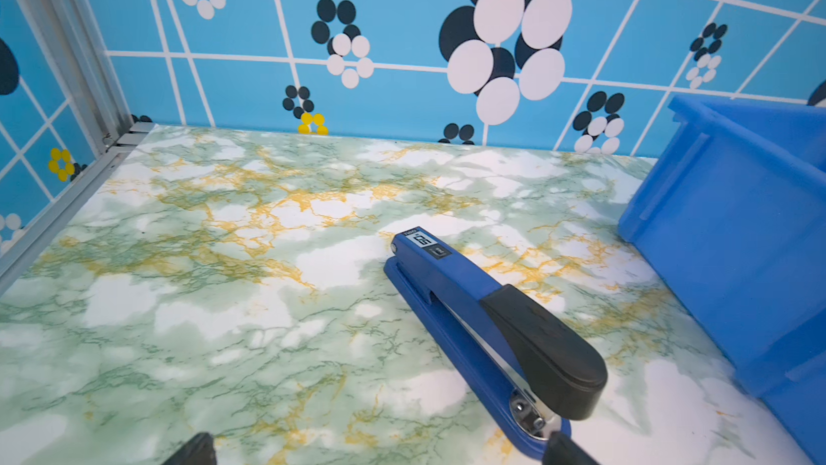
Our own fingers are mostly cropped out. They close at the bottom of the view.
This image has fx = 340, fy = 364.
**Question:** The dark blue stapler at (534, 372): still ahead of the fingertips after they advance 4 cm in the direction they face?
**Answer:** Yes.

**Question:** How far sideways must you move the gripper to be aligned with the dark blue stapler at (534, 372)?
**Answer:** 7.9 cm to the right.

